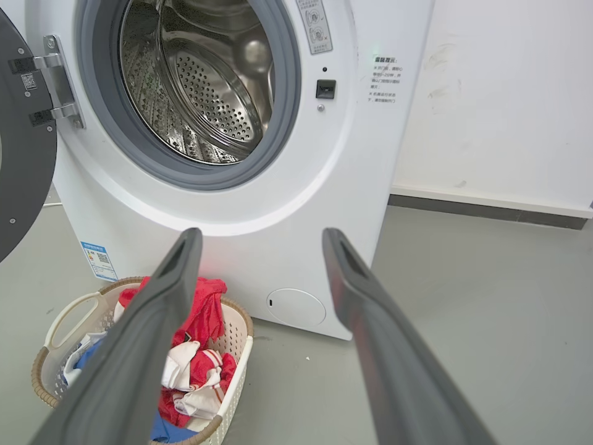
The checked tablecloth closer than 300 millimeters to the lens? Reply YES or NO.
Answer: Can't see any checked tablecloth
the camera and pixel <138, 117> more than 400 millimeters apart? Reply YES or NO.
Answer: YES
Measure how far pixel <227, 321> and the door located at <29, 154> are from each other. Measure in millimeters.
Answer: 425 millimeters
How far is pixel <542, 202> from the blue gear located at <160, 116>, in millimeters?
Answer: No blue gear visible
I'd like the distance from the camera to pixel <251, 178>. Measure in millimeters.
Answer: 473 millimeters
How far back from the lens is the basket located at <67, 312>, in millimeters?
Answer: 450 millimeters
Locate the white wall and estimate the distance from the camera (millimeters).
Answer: <512, 93>, 853 millimeters
